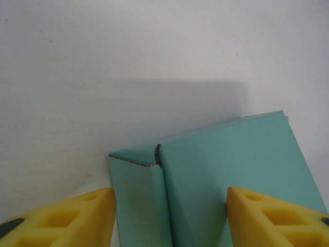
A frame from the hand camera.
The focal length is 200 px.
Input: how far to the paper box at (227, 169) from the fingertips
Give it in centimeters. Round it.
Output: Around 3 cm to the paper box at (227, 169).
